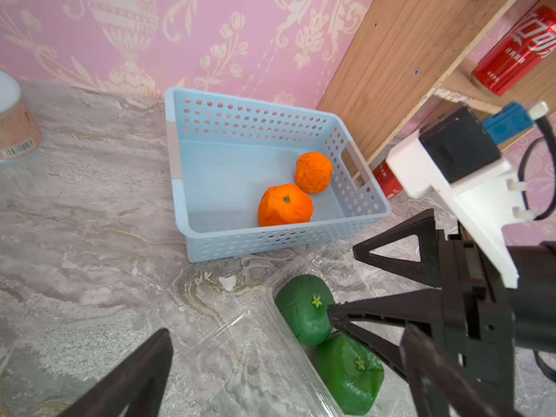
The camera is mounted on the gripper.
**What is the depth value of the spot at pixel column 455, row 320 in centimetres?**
12.4 centimetres.

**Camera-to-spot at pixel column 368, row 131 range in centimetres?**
It's 41.3 centimetres away.

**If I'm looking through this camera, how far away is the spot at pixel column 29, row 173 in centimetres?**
Approximately 27.9 centimetres.

